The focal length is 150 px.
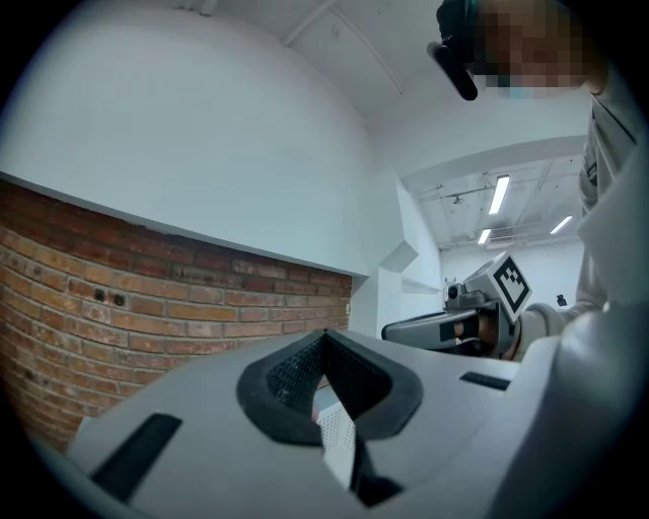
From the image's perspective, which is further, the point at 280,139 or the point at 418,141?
the point at 418,141

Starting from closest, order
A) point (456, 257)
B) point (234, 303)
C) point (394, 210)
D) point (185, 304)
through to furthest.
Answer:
point (185, 304) → point (234, 303) → point (394, 210) → point (456, 257)

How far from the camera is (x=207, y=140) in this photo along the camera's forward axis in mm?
329

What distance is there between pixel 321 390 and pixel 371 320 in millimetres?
486

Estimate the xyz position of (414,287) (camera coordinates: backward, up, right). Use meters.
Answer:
(-2.270, -0.517, 1.470)

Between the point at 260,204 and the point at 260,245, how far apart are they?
135 mm

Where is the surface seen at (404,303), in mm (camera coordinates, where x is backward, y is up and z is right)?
(-1883, -646, 1077)

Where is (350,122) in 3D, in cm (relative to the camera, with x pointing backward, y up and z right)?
(-105.8, 114.7, 22.5)

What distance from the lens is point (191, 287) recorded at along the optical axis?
391 mm

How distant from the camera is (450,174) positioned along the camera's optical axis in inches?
33.83

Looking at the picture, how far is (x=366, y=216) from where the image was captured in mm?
974

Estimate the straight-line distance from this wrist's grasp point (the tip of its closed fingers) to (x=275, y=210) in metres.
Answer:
0.470

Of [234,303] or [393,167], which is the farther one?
[393,167]

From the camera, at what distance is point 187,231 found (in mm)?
314

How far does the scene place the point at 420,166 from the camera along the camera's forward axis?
2.961 feet

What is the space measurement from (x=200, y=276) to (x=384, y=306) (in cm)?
94.6

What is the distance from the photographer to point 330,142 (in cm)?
78.5

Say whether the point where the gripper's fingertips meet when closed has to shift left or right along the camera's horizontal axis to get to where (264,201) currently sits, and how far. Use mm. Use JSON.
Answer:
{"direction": "left", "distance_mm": 203}

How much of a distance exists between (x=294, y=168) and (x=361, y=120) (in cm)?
140.8

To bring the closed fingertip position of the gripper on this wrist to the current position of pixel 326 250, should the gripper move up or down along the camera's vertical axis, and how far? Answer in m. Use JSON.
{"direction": "up", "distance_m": 0.075}

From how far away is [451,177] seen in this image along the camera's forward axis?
0.883 m

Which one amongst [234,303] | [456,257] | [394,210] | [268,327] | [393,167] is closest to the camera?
[234,303]

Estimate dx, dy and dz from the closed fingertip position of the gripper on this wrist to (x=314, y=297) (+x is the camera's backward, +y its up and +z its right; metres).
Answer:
(-0.646, -0.157, -0.055)

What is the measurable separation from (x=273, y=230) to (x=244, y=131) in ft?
1.257

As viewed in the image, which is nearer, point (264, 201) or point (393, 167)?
point (264, 201)

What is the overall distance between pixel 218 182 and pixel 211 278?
0.303m

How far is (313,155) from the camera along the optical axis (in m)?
0.668
